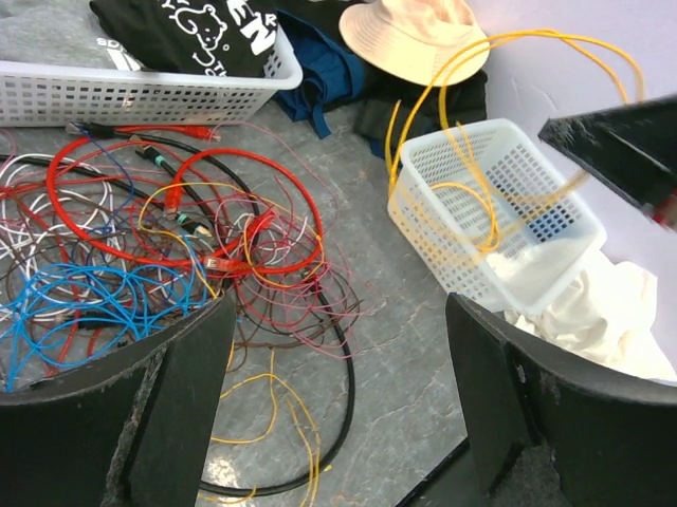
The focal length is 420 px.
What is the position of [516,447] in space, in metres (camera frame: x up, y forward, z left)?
(-0.042, 0.090, -0.038)

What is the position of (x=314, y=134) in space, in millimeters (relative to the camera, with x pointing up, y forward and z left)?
(177, 609, 44)

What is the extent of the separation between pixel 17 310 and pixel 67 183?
13.0 cm

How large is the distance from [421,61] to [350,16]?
0.489 ft

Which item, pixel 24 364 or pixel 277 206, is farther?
pixel 277 206

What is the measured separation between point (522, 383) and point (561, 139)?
226 millimetres

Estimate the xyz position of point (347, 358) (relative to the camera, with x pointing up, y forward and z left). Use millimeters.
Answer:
(-111, 446, -3)

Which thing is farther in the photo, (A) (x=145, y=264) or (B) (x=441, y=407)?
(B) (x=441, y=407)

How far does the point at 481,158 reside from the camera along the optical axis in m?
0.747

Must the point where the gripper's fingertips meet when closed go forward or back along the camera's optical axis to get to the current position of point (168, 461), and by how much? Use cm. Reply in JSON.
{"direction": "back", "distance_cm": 5.6}

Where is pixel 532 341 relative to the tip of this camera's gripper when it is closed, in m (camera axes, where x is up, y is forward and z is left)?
(-0.002, -0.051, -0.047)

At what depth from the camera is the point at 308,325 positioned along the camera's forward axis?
17.49 inches

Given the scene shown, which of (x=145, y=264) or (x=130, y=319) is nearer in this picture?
(x=130, y=319)

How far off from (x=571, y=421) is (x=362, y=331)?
41.3 centimetres

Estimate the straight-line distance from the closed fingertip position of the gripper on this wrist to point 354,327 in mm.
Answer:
332

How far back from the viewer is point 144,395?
82 millimetres

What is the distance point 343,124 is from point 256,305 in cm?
35.7

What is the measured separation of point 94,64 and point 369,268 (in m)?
0.363

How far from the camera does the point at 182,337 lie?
10.2cm

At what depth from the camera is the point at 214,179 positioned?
0.481 metres

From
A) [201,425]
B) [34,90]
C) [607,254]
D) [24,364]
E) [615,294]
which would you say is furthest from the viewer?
[607,254]

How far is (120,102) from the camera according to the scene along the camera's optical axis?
40.3 centimetres

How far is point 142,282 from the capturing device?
1.231 feet

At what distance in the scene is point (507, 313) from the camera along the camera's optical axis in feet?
1.998

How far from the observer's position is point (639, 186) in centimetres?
23.7

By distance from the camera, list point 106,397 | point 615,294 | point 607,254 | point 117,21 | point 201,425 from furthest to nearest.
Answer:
point 607,254
point 615,294
point 117,21
point 201,425
point 106,397

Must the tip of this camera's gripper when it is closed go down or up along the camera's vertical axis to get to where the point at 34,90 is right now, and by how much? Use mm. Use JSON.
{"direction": "up", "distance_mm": 158}
